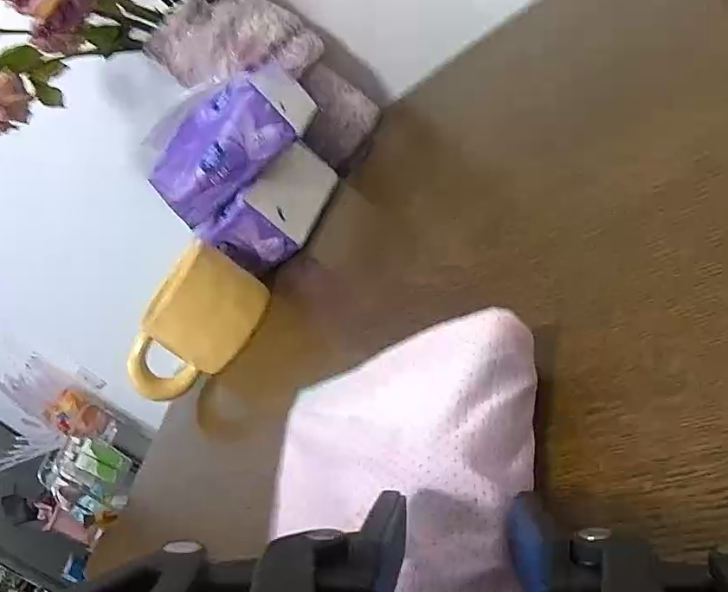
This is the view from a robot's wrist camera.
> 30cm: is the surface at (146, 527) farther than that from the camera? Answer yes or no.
Yes
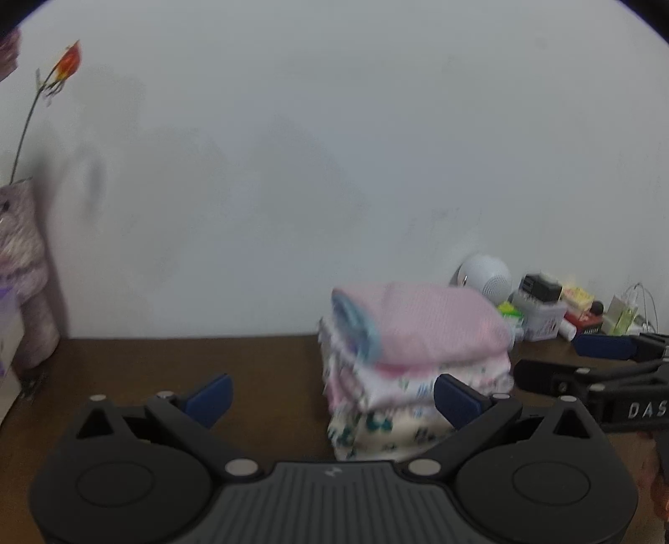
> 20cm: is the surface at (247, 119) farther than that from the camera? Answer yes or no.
Yes
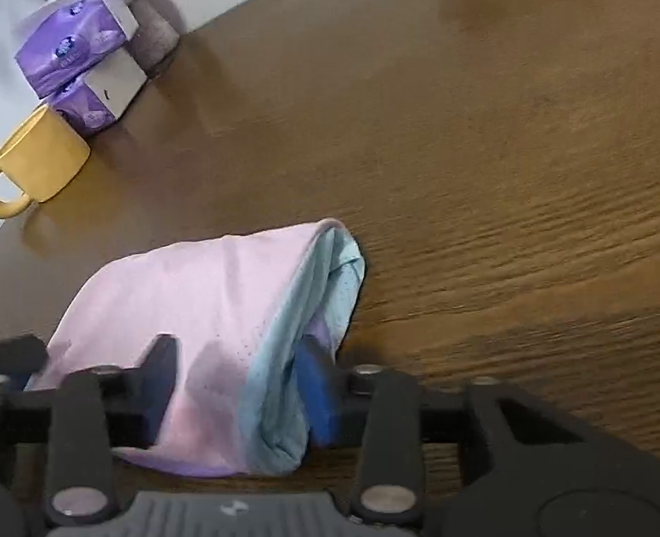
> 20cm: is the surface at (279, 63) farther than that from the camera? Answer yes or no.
Yes
